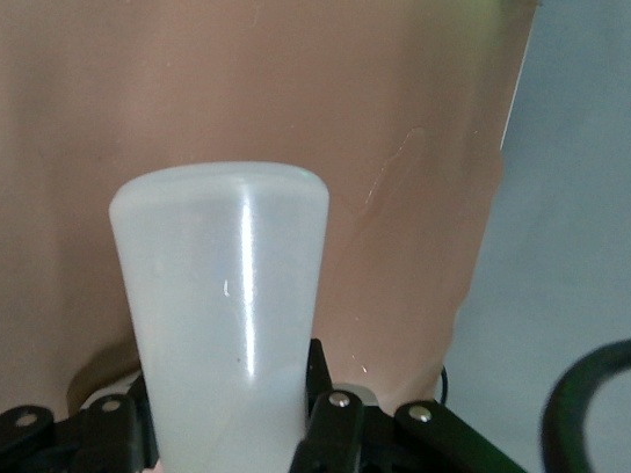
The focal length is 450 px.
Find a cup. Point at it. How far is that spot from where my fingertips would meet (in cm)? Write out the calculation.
Where the fingertips would meet: pixel (240, 359), depth ≈ 16.4 cm
Cup: pixel (218, 240), depth ≈ 11.0 cm
Ahead = object depth − fingertip depth = 11.0 − 16.4 = -5.4 cm
Right of the fingertips ≈ -0.2 cm
Down from the fingertips ≈ -4.9 cm
Straight-line distance = √(ahead² + right² + down²) = √((-5.4)² + (-0.2)² + (-4.9)²) = 7.3 cm
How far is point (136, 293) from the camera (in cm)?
12.0
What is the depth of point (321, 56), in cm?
35.3
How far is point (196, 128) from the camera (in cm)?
29.3
